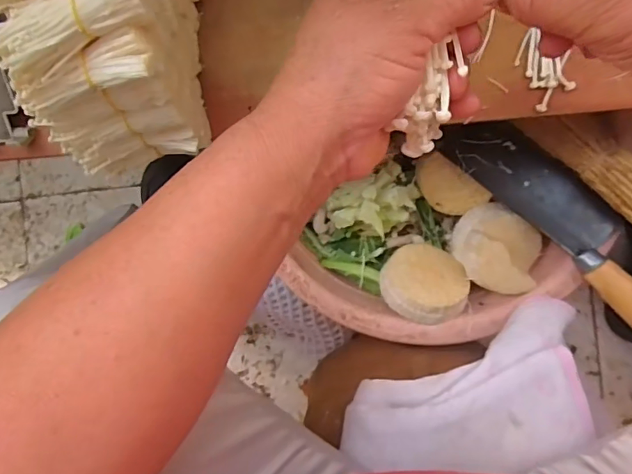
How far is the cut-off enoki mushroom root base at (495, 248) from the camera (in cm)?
48.7
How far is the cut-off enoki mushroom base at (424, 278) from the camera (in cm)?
50.6
